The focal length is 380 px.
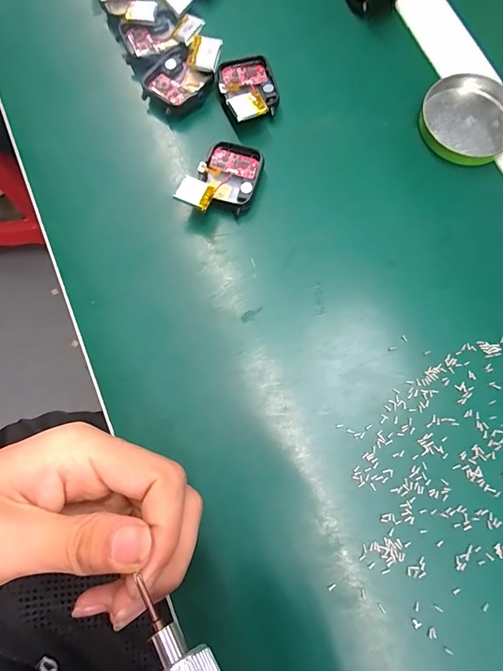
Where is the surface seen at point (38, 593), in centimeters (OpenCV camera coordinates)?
(-13.5, 16.4, 23.5)

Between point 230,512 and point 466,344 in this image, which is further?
point 466,344

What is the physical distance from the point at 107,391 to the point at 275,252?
135mm

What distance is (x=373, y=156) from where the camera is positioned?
26.8 cm

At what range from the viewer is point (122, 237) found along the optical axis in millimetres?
259

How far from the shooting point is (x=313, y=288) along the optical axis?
9.39 inches

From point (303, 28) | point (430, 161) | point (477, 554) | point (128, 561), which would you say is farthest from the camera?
point (303, 28)

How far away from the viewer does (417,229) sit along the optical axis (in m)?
0.249

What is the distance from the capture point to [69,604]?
23.8cm

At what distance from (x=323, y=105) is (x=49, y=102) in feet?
0.646

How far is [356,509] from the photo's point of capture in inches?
7.83

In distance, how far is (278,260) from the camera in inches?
9.69

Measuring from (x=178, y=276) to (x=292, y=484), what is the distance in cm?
14.7

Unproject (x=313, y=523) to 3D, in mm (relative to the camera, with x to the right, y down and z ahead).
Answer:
(35, 104, 198)

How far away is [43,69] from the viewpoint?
0.301m

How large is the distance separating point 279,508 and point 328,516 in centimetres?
2.7

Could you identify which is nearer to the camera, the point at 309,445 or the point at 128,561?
the point at 128,561

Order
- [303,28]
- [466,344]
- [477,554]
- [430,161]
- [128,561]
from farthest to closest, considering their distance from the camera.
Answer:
[303,28] > [430,161] > [466,344] > [477,554] > [128,561]

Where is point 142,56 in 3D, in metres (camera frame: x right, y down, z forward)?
(-0.077, -0.198, 0.289)

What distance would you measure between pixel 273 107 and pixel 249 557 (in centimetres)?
28.6

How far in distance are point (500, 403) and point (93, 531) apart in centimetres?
22.1

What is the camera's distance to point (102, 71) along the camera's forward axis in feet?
0.969
